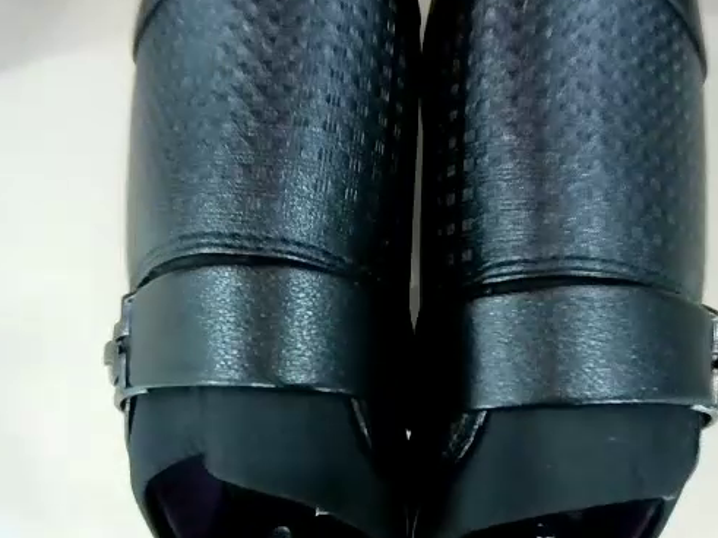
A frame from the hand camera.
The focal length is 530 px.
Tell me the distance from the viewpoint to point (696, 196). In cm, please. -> Along the camera's viewing axis, point (696, 196) is 9.3 cm out.
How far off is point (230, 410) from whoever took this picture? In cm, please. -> The z-distance from the camera to point (230, 410) is 9.1 cm.
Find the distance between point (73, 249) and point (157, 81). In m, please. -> In the real scene, point (73, 249) and point (157, 81) are separated by 0.166 m, point to point.
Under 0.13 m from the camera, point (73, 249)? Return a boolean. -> False
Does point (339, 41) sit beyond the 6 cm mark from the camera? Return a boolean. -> True
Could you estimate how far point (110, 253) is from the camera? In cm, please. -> The z-distance from the camera to point (110, 253) is 23.4 cm.
